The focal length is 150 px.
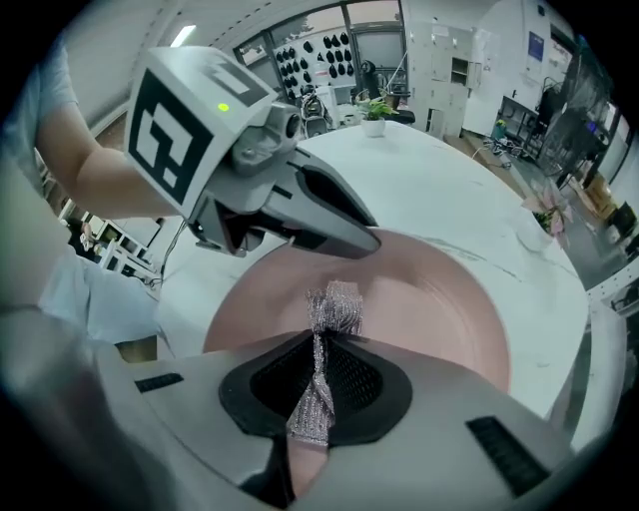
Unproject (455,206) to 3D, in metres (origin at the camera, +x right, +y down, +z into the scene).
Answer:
(0.196, -0.074, 0.167)

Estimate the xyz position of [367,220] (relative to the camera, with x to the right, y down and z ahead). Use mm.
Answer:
(44, -34, 132)

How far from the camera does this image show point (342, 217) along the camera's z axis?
110mm

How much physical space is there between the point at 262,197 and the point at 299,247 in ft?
0.159

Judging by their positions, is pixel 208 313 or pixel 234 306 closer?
pixel 234 306

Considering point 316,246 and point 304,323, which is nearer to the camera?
point 316,246

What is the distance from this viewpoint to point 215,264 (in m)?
0.202

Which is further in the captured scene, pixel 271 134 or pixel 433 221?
pixel 433 221

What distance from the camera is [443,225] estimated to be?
6.21 inches

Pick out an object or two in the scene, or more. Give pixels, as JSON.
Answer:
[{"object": "silvery mesh scrubber", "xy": [328, 322]}]

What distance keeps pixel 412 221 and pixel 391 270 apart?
0.084 metres

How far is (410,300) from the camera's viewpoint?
125mm

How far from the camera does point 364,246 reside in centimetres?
12.0

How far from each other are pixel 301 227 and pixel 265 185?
0.033 metres

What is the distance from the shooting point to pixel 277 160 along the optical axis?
0.295ft

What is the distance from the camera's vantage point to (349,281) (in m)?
0.147

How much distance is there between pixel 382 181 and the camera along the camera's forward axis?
21.8 cm

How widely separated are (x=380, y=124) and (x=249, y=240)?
40.1cm
